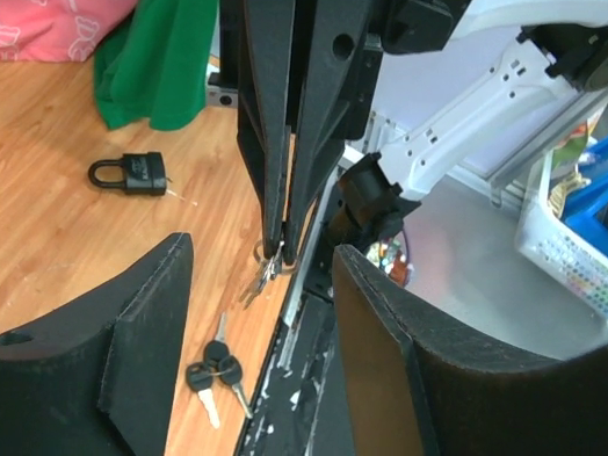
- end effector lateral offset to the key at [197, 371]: left 0.067 m
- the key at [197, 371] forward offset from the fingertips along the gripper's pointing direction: 0.094 m
